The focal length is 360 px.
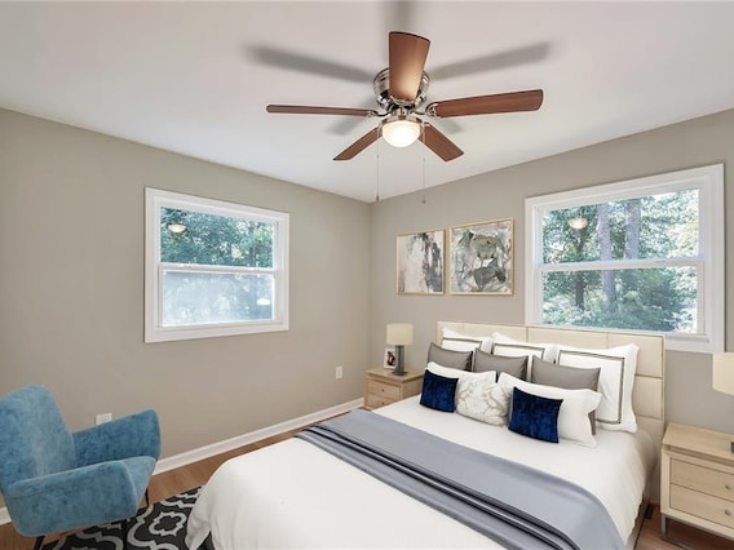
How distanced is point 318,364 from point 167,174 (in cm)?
239

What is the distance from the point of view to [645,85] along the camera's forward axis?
1959 millimetres

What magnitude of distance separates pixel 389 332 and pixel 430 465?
1.91 m

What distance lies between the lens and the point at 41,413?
1.97m

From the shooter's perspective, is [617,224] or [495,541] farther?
[617,224]

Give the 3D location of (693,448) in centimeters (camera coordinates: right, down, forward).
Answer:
(186, 99, 199)

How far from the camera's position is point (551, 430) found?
6.84ft

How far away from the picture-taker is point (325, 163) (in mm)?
3217

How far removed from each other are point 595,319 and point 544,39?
2.14 metres

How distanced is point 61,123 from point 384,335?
3.49 metres

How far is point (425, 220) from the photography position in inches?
156

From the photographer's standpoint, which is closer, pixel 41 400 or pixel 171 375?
pixel 41 400

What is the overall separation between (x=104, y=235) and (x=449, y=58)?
2.62m

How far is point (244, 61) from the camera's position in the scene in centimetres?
179

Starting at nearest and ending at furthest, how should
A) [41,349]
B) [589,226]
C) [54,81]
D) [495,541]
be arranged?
1. [495,541]
2. [54,81]
3. [41,349]
4. [589,226]

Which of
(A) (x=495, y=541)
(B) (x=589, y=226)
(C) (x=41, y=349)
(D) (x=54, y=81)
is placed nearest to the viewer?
(A) (x=495, y=541)

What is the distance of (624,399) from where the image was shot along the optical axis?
2.30m

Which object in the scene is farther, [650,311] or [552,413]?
[650,311]

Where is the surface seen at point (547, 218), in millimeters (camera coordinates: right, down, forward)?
(1590, -495, 3111)

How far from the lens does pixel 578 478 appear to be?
1.70 m

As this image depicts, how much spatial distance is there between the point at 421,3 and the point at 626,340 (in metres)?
2.49

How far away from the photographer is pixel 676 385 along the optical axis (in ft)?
7.78

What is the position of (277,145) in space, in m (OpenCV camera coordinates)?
(-0.70, -1.02, 2.81)
